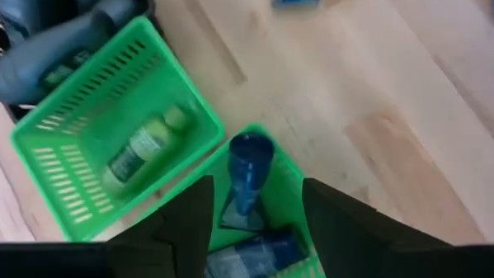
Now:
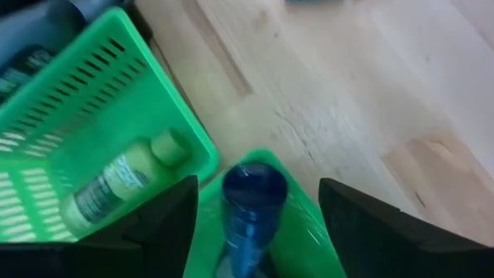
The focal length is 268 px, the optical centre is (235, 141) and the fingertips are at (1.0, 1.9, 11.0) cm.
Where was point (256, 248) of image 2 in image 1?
[253, 189]
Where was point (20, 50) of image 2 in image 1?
[68, 51]
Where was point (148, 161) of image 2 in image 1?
[163, 129]
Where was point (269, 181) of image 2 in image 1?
[261, 142]
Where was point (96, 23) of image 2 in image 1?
[125, 28]
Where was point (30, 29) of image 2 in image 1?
[77, 35]
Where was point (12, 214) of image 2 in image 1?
[61, 179]
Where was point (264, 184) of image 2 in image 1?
[258, 145]
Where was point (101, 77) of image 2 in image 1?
[125, 69]
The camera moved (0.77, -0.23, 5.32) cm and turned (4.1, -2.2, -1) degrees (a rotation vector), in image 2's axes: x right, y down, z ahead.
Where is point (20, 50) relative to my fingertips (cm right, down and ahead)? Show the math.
Same point in image 1: (68, 51)
Lens distortion: small
Corrected for the turn = (68, 51) rotated by (-4.1, 2.2, 1) degrees = (87, 71)
Parallax in x = 87 − 20 = 67 px
Pixels from centre = 87 − 235 = -148 px
Depth = (focal length × move right − pixels from centre × move ahead) ÷ parallax = (268 × 0.77 − (-148) × 5.32) ÷ 67 = (206.36 − (-787.36)) ÷ 67 = 993.72 ÷ 67 = 14.8 cm
Right of the camera ≈ -12.1 cm
Down from the camera ≈ -5.1 cm
From the fingertips = (right, down, depth) − fingertips = (-12.1, -5.1, 14.8) − (1.0, 1.9, 11.0) = (-13.1, -7.0, 3.8) cm
Would the fingertips close on that exact spot? no
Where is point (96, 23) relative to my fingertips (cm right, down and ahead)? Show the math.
Same point in image 1: (125, 28)
Lens distortion: small
Corrected for the turn = (125, 28) rotated by (-4.1, 2.2, 1) degrees = (141, 50)
Parallax in x = 141 − 96 = 45 px
Pixels from centre = 141 − 235 = -94 px
Depth = (focal length × move right − pixels from centre × move ahead) ÷ parallax = (268 × 0.77 − (-94) × 5.32) ÷ 45 = (206.36 − (-500.08)) ÷ 45 = 706.44 ÷ 45 = 15.7 cm
Right of the camera ≈ -8.3 cm
Down from the camera ≈ -7.0 cm
From the fingertips = (right, down, depth) − fingertips = (-8.3, -7.0, 15.7) − (1.0, 1.9, 11.0) = (-9.3, -8.9, 4.7) cm
Would the fingertips close on that exact spot? no
